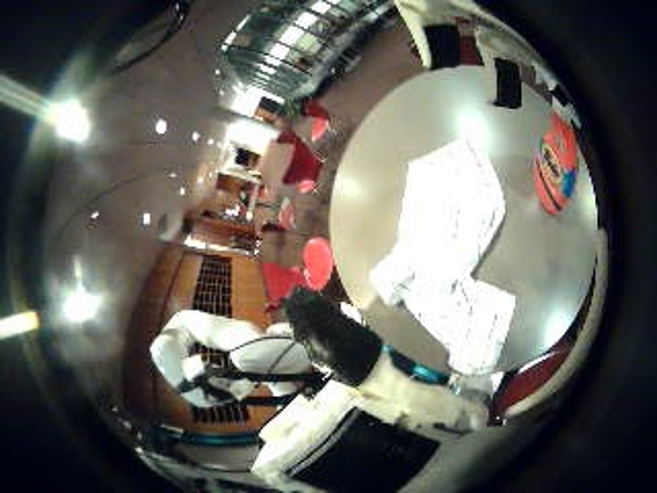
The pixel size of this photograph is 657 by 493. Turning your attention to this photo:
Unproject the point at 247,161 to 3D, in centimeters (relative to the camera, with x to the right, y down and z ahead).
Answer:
(-287.5, -296.9, 495.7)

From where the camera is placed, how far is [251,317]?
286.3 cm

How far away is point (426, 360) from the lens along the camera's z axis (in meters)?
0.268

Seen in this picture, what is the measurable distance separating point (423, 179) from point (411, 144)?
15.7 cm

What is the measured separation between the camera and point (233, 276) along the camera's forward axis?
3459 millimetres

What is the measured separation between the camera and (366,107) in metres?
1.644

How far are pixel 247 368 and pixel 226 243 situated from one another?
17.015 ft

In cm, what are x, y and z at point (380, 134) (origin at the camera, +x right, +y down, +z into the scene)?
(21.2, -41.8, 51.3)

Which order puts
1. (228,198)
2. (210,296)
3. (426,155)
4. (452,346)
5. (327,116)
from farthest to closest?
(228,198)
(210,296)
(327,116)
(426,155)
(452,346)

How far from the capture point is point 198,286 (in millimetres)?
2734

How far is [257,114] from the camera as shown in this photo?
396.8cm

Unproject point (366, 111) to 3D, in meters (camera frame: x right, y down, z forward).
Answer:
(0.530, -1.716, 1.639)

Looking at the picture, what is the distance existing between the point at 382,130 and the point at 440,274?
0.553 m

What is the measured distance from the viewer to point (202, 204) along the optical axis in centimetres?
484.3

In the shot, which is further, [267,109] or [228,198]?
[228,198]

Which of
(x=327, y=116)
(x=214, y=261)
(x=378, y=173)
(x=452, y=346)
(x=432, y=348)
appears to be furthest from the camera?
(x=214, y=261)

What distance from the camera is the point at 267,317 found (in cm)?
304.3

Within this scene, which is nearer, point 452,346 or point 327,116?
point 452,346

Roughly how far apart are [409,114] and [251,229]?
5.560 m

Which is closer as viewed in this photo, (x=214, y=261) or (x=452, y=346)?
(x=452, y=346)

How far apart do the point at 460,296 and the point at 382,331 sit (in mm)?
233

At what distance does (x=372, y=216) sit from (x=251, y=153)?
6082 mm

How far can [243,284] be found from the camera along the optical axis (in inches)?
134.79
